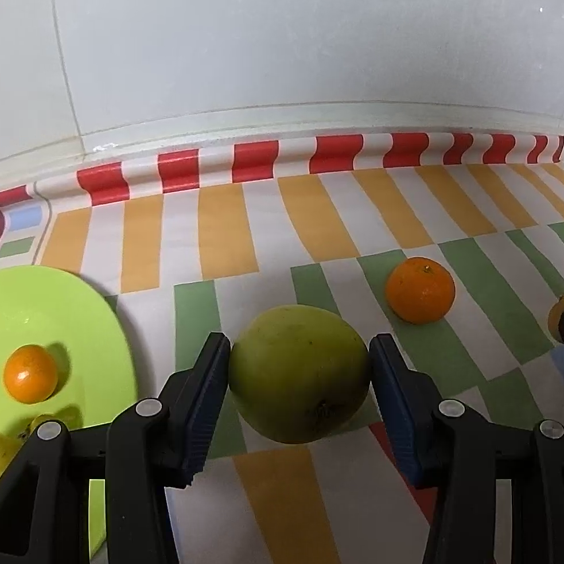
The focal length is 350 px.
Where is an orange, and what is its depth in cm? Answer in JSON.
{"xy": [419, 285], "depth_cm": 19.3}
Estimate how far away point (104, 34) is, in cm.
20.2
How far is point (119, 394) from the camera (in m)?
0.147
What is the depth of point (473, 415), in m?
0.070
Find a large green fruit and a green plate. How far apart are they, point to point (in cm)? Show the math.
Large green fruit: pixel (298, 362), depth: about 9.7 cm
Green plate: pixel (18, 306), depth: about 18.3 cm
Gap across the image: about 19.2 cm
Depth gap = 18.3 - 9.7 = 8.6 cm
Straight-line distance = sqrt(gap across the image^2 + depth gap^2) = sqrt(19.2^2 + 8.6^2) = 21.0 cm
